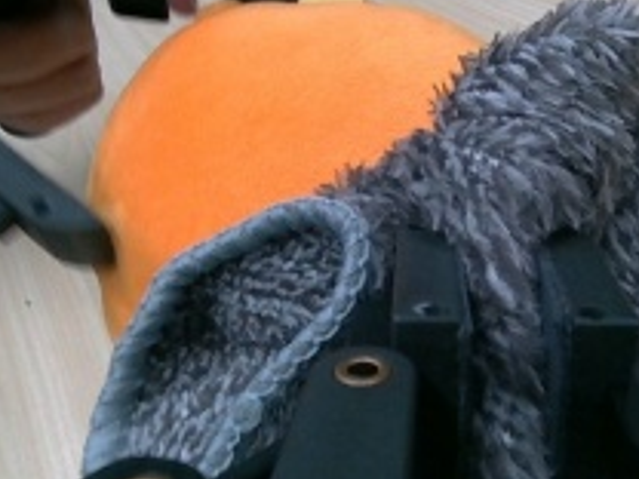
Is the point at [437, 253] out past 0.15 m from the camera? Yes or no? no
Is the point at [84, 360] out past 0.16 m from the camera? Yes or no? yes
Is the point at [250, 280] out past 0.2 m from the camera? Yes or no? no
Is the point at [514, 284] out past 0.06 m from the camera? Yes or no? yes
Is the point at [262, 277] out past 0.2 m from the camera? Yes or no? no
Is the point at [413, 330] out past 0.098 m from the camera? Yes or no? no
